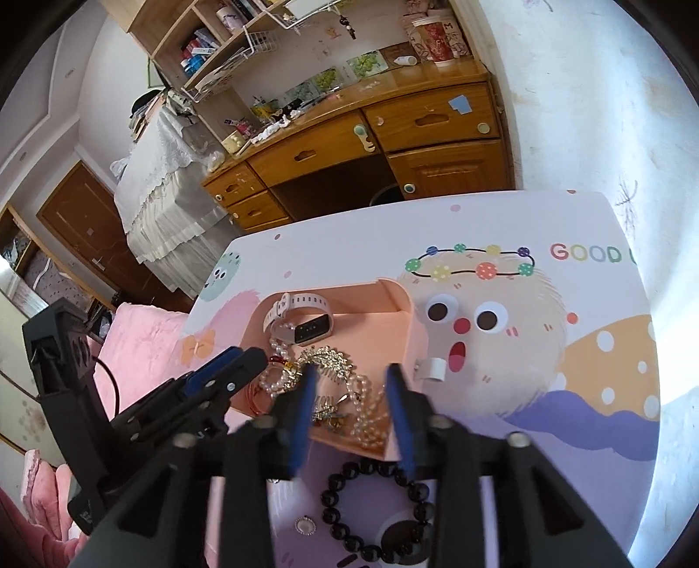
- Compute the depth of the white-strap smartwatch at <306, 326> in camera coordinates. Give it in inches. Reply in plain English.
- Looking through the camera, the white-strap smartwatch at <306, 326> is about 11.0 inches away.
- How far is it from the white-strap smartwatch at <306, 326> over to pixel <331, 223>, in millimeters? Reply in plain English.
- Straight-line distance, the white-strap smartwatch at <306, 326> to pixel <331, 223>: 181 millimeters.
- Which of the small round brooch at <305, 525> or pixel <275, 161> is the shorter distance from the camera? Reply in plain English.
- When the small round brooch at <305, 525> and pixel <275, 161> are compared by distance to the camera, the closer is the small round brooch at <305, 525>.
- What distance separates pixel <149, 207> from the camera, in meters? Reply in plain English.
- The depth of pixel <149, 207> is 1.242 meters.
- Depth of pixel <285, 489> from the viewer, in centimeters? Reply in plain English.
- Seen from the camera, pixel <285, 489> lies at a depth of 19.5 centimeters.
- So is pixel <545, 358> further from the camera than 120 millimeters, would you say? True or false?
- true
